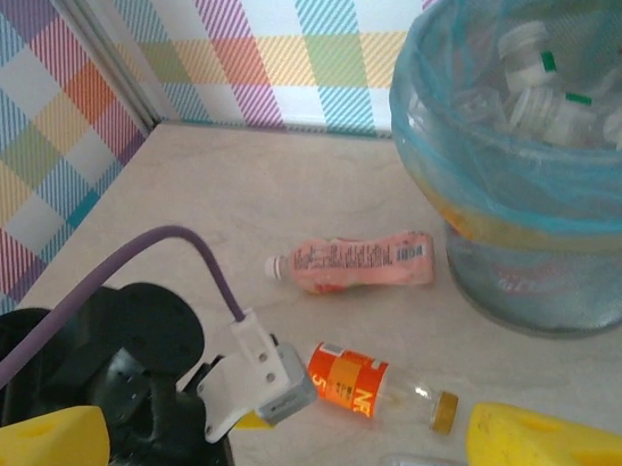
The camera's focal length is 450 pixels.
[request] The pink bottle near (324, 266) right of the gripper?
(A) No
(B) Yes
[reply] B
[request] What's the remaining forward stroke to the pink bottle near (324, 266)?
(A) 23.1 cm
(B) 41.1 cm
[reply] B
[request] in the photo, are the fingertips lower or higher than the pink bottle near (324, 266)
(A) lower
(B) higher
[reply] A
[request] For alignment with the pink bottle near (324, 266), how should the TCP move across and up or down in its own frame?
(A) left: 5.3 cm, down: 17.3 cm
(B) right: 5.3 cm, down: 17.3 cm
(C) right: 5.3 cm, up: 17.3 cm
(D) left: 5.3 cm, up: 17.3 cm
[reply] B
